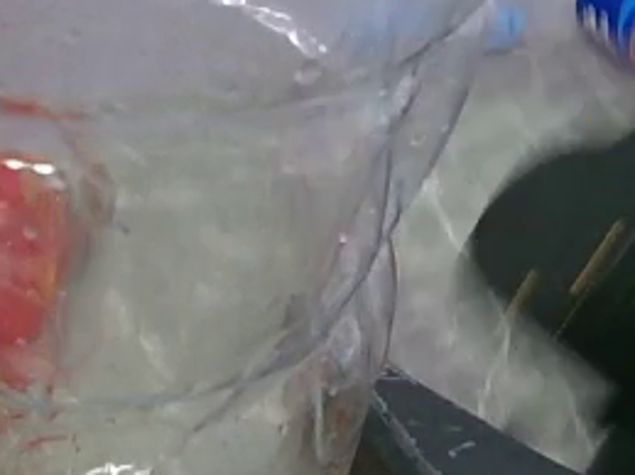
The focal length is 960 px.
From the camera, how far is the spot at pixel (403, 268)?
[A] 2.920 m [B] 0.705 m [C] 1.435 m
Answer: B
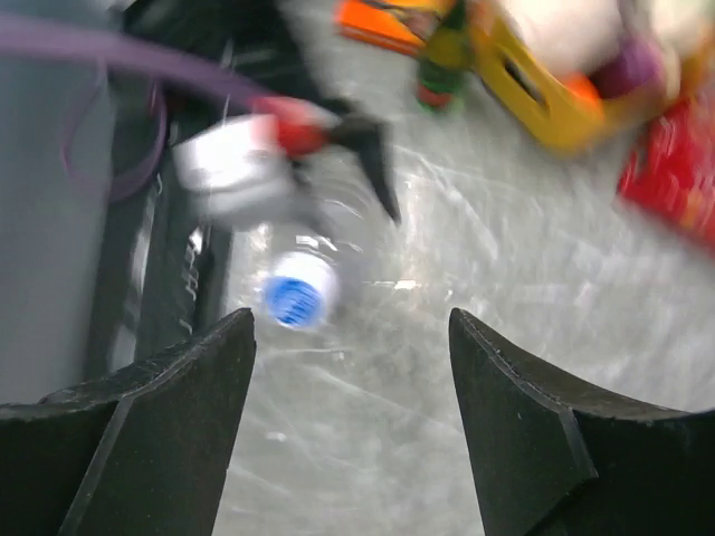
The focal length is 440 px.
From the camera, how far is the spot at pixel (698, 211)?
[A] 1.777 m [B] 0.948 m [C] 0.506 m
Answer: C
